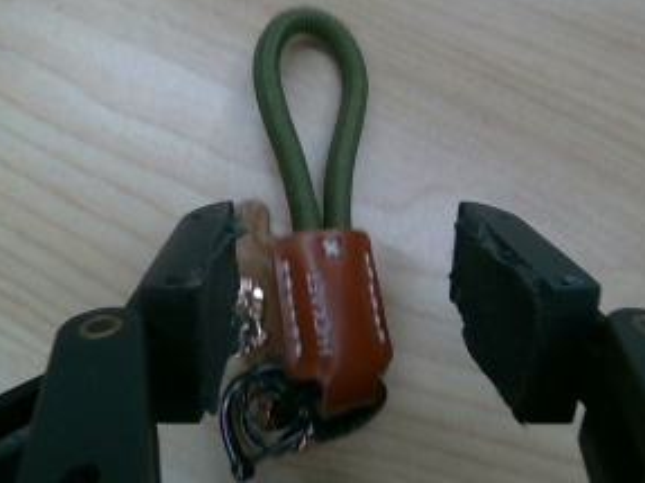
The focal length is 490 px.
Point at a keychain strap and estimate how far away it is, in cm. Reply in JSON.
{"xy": [300, 21], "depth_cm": 13.4}
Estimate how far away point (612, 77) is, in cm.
14.6
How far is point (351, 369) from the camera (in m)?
0.106
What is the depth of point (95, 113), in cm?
13.6
